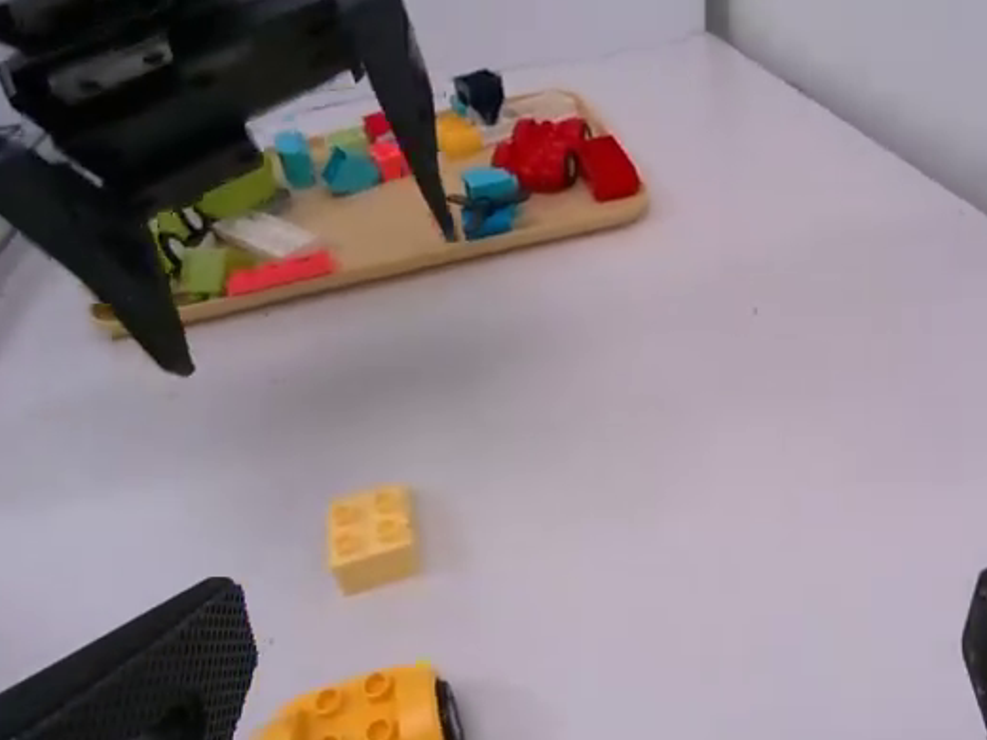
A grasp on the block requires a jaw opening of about 36 mm.
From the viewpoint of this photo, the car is 231 mm away.
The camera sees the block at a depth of 296 mm.
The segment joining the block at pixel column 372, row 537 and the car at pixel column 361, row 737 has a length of 81 mm.
